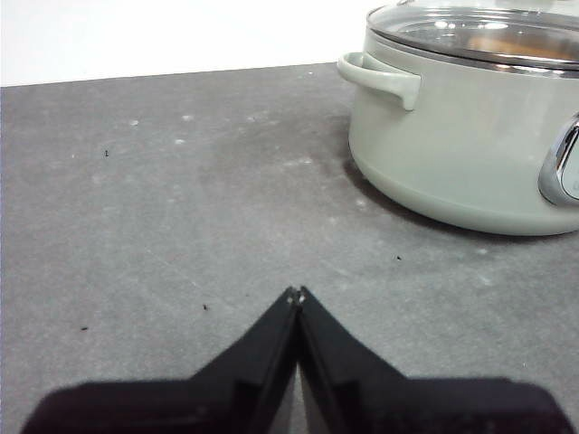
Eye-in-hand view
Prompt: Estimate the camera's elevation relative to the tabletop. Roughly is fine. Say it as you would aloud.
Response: Two hundred four millimetres.

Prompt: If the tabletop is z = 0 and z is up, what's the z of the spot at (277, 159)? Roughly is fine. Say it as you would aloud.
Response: Zero millimetres.

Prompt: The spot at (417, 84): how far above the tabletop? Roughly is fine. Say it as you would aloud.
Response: One hundred fifteen millimetres.

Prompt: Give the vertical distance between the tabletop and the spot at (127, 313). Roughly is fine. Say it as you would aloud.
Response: Zero millimetres.

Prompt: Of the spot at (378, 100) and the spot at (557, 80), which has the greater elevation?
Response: The spot at (557, 80).

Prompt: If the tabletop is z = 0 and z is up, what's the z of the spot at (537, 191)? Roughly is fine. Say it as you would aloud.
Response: Fifty-eight millimetres.

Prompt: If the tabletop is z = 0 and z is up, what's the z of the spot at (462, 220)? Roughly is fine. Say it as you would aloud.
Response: Twenty-one millimetres.

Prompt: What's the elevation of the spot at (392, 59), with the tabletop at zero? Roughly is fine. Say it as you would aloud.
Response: One hundred twenty-five millimetres.

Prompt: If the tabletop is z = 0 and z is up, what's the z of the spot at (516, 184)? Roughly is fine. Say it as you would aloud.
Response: Sixty-one millimetres.

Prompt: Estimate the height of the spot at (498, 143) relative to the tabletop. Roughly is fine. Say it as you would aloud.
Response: Eighty-eight millimetres.

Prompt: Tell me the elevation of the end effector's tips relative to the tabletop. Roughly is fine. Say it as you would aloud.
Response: One hundred five millimetres.

